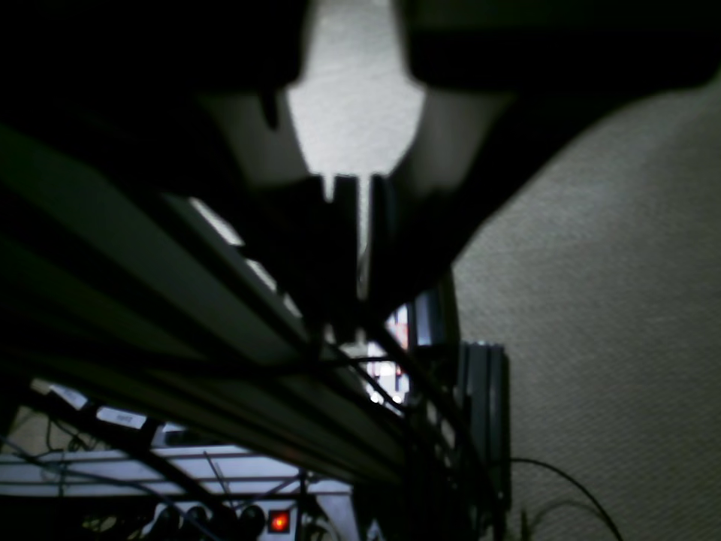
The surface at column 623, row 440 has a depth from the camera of 19.6 in.
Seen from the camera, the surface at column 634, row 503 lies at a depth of 18.1 in.
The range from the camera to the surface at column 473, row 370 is 21.5 in.
